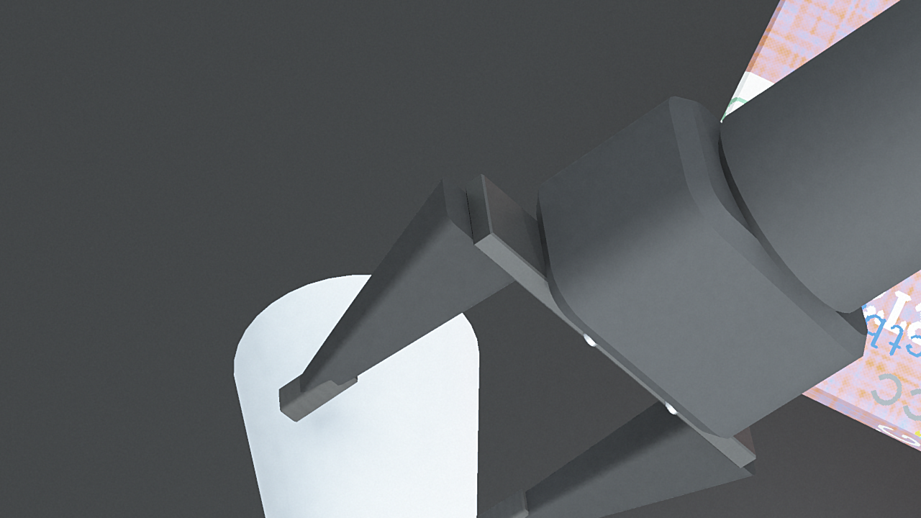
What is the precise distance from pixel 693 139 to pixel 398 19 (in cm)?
138.8

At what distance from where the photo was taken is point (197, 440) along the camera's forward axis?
2.044 m

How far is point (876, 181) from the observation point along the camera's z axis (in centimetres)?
70.3

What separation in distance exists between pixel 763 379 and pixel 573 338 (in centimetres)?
130.9

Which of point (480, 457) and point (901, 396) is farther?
point (480, 457)

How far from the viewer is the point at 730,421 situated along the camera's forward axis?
2.475 feet

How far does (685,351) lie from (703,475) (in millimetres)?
66

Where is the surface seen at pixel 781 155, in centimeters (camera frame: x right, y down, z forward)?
(7.7, -2.5, 71.2)

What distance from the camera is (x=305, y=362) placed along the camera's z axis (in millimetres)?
788

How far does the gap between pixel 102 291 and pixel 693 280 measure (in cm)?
138.1

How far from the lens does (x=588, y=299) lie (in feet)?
2.369

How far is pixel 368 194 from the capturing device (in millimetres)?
2076

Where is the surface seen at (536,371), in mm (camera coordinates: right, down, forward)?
(52, 78, 2050)

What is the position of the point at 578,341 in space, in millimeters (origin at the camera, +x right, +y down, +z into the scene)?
(82, 57, 2053)

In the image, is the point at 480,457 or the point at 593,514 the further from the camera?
the point at 480,457

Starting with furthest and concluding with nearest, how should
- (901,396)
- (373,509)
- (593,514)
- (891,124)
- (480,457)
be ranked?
(480,457), (901,396), (593,514), (373,509), (891,124)

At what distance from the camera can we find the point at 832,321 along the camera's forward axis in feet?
2.418

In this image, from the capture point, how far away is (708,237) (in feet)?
2.332

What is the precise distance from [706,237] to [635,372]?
0.160 ft

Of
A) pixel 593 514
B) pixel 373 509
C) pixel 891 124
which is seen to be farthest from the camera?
pixel 593 514

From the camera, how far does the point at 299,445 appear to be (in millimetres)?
773

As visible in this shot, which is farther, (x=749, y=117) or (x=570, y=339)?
(x=570, y=339)

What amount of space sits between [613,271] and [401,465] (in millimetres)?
85
